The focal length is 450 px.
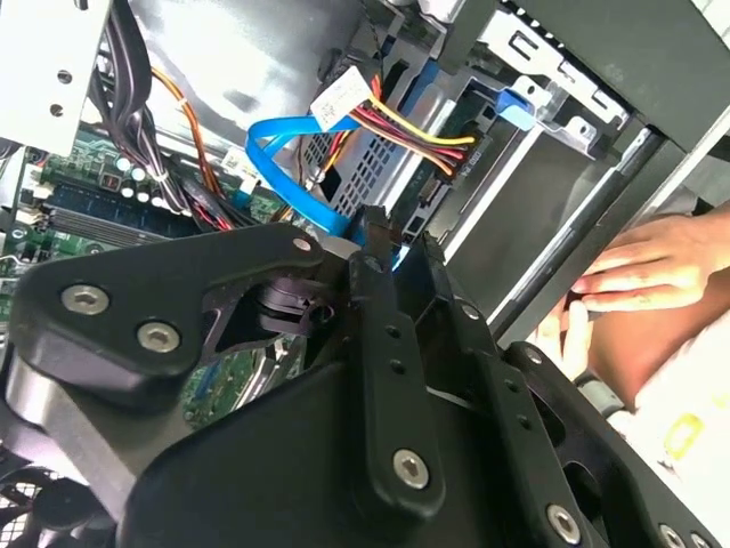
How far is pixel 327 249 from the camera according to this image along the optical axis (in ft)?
0.38

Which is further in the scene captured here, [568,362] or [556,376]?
[568,362]

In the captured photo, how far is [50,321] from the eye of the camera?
6.2 centimetres

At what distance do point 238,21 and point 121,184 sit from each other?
122mm

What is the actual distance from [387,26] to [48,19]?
0.18 m

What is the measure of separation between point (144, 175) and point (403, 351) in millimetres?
251

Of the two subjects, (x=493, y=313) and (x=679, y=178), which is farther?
(x=679, y=178)

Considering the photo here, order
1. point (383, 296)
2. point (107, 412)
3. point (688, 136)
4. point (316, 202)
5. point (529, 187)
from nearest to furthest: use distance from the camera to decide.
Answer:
point (107, 412) < point (383, 296) < point (316, 202) < point (688, 136) < point (529, 187)

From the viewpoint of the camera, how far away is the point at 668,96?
17.6 cm

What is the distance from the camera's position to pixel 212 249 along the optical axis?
0.09 metres

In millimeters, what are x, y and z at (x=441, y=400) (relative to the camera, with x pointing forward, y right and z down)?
(90, 16, 25)

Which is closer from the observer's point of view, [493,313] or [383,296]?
[383,296]

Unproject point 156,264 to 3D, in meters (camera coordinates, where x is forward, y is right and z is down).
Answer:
(0.081, -0.037, -0.001)

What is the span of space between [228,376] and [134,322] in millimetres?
305

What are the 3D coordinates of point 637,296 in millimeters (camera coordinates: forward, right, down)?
(435, 266, 24)

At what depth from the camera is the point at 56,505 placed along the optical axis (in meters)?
0.30

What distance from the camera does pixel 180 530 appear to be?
0.166 feet

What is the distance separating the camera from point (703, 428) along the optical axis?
590mm

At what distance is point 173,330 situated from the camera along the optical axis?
7.0 cm

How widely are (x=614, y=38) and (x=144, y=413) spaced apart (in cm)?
18.0

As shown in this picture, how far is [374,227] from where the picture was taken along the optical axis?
13.9 centimetres

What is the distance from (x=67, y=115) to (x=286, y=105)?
7.45 inches

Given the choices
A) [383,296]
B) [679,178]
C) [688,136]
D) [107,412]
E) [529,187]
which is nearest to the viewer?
[107,412]
